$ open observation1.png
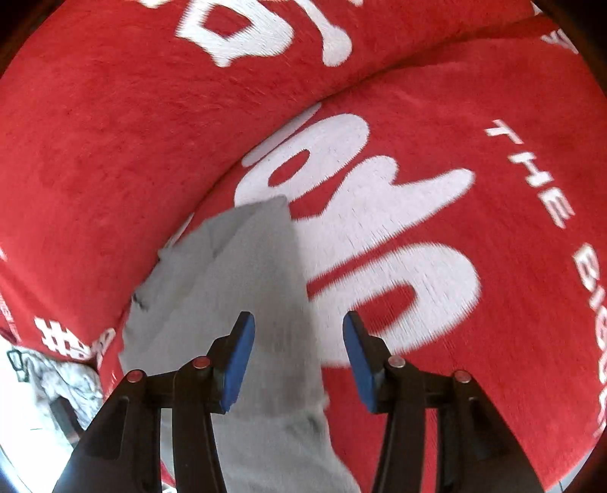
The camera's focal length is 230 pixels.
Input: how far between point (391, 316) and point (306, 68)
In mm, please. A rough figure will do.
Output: 180 mm
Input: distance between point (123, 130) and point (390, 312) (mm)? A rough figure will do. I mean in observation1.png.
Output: 219 mm
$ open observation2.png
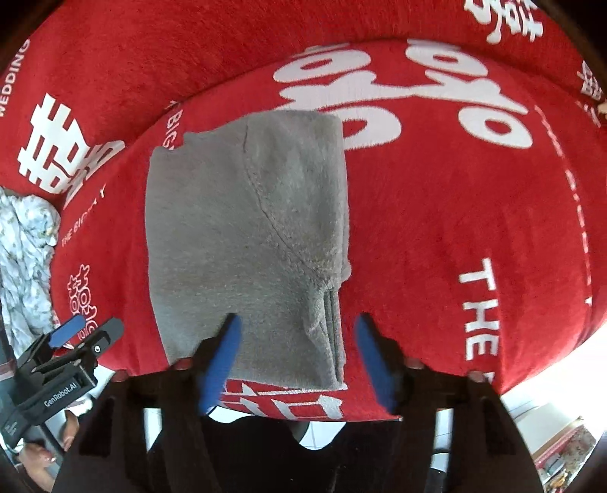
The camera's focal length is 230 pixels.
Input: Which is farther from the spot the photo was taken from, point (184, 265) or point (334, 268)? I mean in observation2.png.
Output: Point (184, 265)
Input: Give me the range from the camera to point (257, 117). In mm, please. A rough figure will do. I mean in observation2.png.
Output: 206 mm
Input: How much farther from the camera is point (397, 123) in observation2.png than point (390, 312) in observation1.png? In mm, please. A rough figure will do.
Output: 73 mm
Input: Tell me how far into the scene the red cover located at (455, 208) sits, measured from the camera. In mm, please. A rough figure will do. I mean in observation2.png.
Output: 182 mm
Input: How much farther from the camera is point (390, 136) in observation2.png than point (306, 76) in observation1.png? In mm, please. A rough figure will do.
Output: 71 mm
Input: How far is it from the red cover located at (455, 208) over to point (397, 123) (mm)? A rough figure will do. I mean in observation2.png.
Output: 109 mm
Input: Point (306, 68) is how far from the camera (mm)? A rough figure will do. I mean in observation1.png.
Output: 127 mm
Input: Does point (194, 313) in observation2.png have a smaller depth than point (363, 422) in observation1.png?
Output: No
